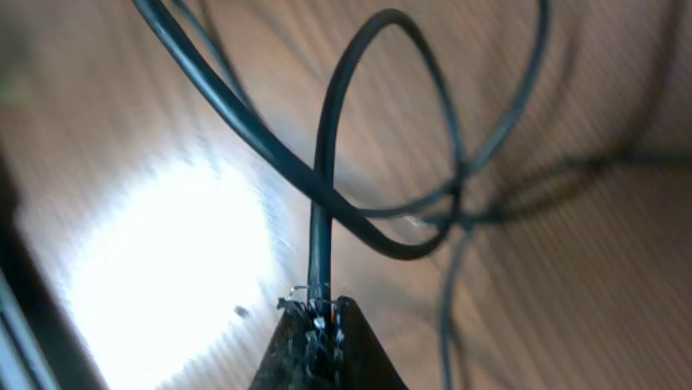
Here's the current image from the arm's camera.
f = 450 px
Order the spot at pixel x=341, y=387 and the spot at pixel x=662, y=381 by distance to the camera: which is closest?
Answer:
the spot at pixel x=341, y=387
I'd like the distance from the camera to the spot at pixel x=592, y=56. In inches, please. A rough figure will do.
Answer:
~9 in
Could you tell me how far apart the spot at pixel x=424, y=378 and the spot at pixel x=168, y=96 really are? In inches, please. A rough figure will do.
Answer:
~8 in
